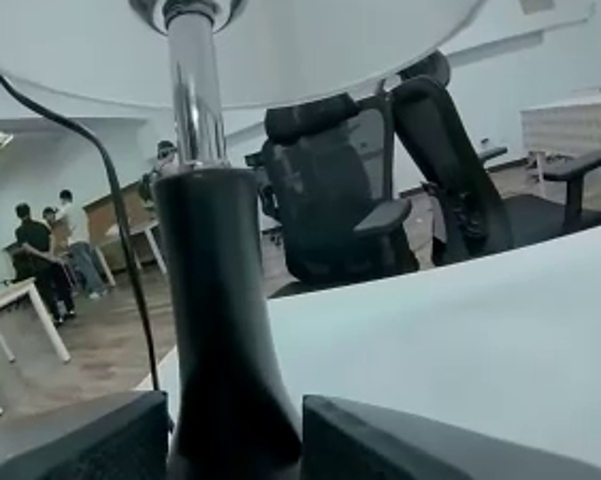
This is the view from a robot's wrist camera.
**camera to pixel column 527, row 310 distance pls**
21.1 centimetres.

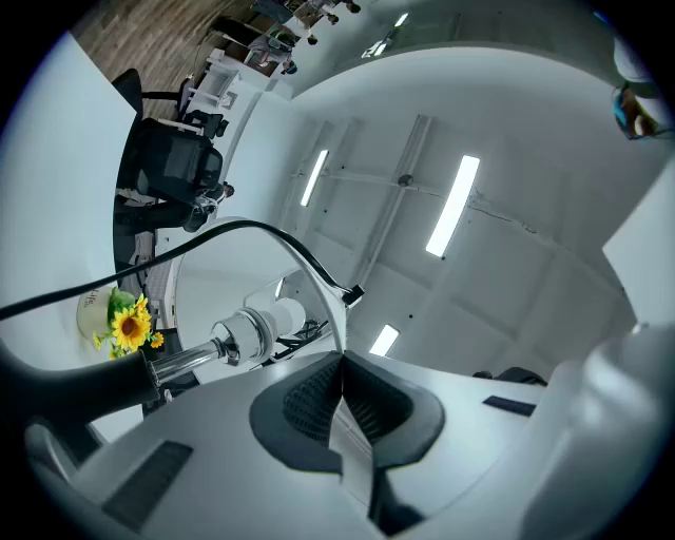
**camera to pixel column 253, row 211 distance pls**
357.4 centimetres.

